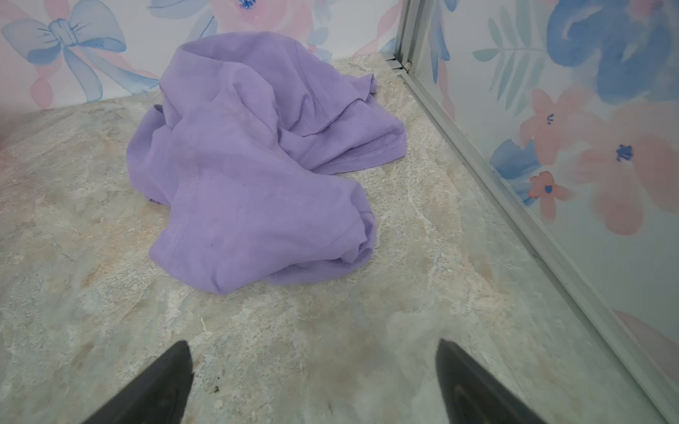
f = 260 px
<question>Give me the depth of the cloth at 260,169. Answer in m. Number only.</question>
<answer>0.191</answer>
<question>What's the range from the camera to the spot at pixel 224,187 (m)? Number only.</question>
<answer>0.201</answer>
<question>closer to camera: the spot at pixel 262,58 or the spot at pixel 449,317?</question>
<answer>spot at pixel 449,317</answer>
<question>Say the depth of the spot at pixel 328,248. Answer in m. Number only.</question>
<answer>0.183</answer>
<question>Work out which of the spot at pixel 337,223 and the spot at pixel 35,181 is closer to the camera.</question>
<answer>spot at pixel 337,223</answer>
